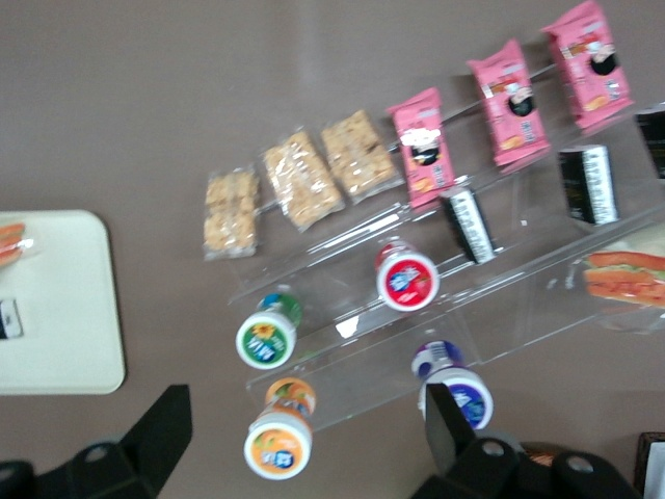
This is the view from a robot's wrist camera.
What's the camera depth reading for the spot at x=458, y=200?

0.381 meters

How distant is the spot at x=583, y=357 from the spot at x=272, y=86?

0.555 meters

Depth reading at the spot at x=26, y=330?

0.578 meters

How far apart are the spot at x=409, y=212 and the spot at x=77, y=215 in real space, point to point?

0.452 meters

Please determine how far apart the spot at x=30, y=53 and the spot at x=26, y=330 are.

0.382 meters

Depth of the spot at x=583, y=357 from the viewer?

0.549 meters

